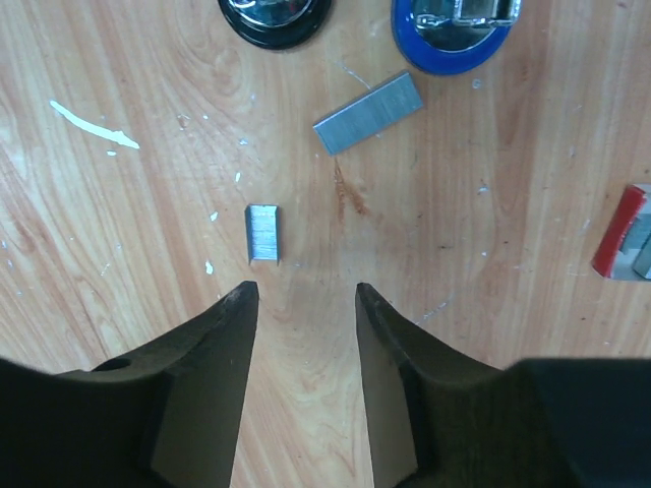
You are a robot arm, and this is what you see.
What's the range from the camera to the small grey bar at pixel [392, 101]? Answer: 13.2cm
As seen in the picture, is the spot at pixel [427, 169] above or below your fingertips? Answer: Above
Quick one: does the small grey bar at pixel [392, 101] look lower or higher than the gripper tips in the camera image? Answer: Higher
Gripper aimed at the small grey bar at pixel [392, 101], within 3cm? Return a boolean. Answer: False
